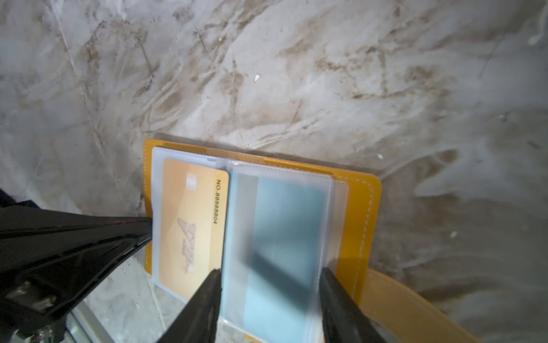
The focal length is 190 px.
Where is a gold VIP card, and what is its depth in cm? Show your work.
Pixel: (195, 188)
Endpoints: (185, 299), (196, 165)
Span in the image = √((196 - 185)² + (299 - 165)²) = 134 px
Physical span ≈ 8.7 cm
Distance from the camera = focal length · physical span / span in the image = 190 · 8.7 / 134 = 12.3 cm
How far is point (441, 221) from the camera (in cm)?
7.9
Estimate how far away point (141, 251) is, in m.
0.166
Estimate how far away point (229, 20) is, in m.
0.116
